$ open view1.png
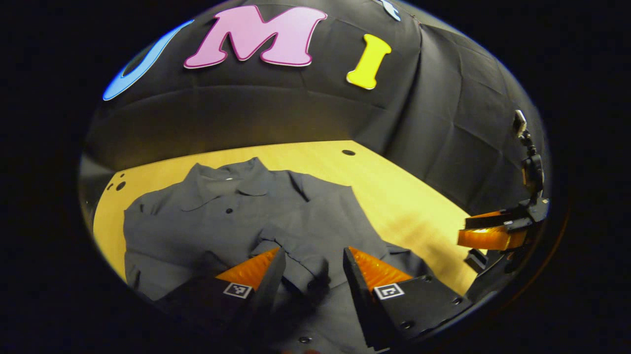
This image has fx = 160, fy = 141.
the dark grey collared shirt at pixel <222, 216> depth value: 23 centimetres
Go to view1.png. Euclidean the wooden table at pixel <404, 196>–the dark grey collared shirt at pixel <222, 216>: 41 centimetres
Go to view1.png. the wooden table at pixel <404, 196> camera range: 36 centimetres
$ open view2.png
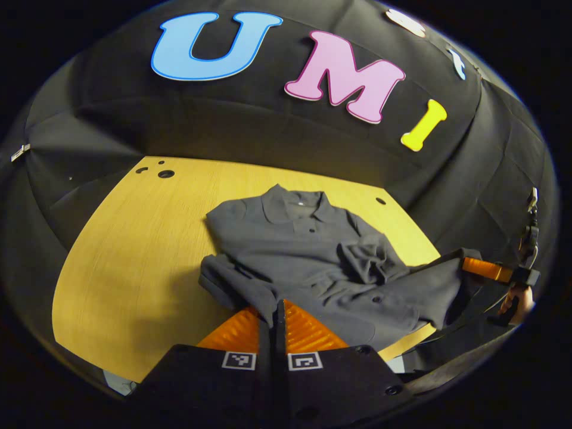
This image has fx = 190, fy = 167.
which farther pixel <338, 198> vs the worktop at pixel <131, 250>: pixel <338, 198>
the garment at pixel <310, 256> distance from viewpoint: 34 centimetres
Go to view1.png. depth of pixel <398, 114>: 62 centimetres
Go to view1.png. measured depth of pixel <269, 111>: 42 centimetres
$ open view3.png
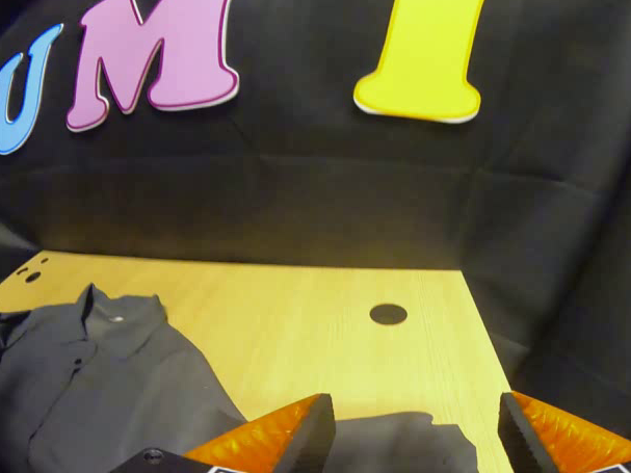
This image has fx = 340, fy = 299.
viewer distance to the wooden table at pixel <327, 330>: 41 centimetres
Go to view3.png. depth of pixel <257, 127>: 43 centimetres
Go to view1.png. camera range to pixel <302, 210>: 27 centimetres
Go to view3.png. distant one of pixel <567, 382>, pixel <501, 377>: pixel <567, 382>
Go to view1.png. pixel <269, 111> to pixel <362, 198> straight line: 38 centimetres
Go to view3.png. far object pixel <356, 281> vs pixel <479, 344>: pixel <356, 281>
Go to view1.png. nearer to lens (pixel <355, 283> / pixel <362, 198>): pixel <355, 283>
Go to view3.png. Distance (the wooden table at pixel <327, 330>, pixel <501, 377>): 22 centimetres
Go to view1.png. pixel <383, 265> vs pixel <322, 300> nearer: pixel <383, 265>
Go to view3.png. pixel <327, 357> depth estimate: 36 centimetres
